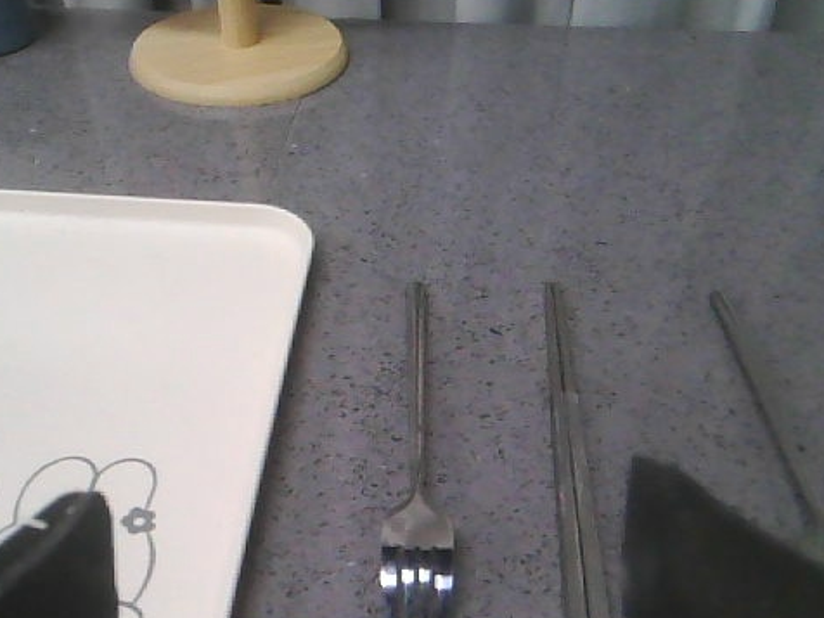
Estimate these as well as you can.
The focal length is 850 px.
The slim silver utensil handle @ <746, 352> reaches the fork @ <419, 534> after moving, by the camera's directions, 14.4 cm to the left, 5.9 cm down and 7.3 cm back.
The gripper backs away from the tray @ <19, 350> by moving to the right.
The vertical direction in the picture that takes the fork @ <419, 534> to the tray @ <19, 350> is up.
